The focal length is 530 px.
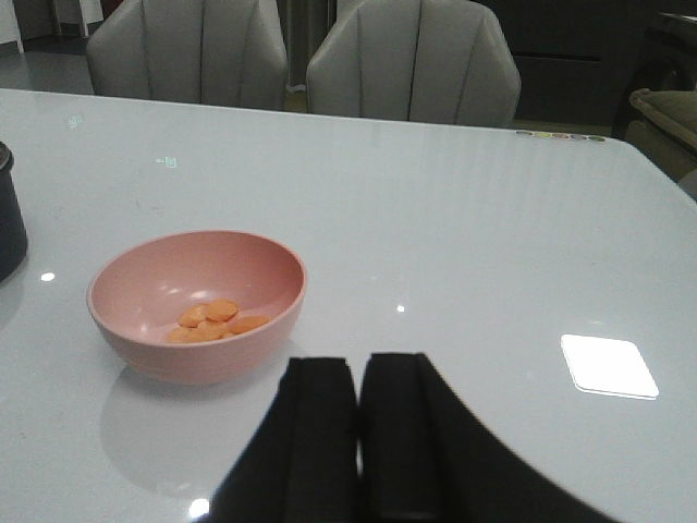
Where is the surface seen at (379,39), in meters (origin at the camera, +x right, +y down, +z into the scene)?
(0.080, -0.491, 1.265)

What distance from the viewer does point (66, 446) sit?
0.298 metres

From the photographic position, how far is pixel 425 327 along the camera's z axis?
408 mm

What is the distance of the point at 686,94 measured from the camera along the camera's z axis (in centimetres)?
143.7

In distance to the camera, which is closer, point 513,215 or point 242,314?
point 242,314

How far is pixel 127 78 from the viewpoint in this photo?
131.9 centimetres

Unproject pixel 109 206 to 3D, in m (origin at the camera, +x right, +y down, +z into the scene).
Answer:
(-0.243, -0.044, 0.557)

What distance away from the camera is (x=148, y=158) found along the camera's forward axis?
684 mm

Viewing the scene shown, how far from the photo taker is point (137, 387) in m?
0.338

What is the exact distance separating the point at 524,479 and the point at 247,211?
0.511 meters

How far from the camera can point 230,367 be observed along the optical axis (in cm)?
31.0

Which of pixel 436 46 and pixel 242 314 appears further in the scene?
pixel 436 46

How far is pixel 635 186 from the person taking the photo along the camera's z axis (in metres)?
0.681

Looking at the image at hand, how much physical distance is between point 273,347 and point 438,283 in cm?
18.7

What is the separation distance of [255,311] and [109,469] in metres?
0.142

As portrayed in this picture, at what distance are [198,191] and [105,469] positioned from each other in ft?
1.210

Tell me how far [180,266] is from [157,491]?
161mm

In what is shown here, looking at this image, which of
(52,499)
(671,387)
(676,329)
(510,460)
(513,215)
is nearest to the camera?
(510,460)

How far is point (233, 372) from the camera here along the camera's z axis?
315mm

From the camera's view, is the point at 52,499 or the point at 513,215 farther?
the point at 513,215

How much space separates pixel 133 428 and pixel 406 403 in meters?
0.260

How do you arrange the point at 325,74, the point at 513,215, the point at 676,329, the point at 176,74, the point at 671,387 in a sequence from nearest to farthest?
1. the point at 671,387
2. the point at 676,329
3. the point at 513,215
4. the point at 325,74
5. the point at 176,74

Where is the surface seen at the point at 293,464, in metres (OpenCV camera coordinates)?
(-0.008, 0.033, 0.083)
